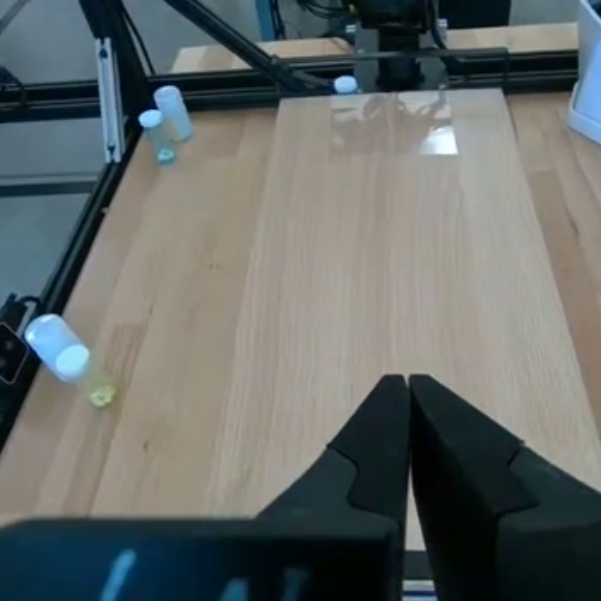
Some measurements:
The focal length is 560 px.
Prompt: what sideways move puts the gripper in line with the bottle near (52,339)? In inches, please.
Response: 10.3 inches left.

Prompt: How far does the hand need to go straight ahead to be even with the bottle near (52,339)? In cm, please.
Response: 32.0 centimeters.

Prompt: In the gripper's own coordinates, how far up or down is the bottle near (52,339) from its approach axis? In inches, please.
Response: 5.1 inches down.

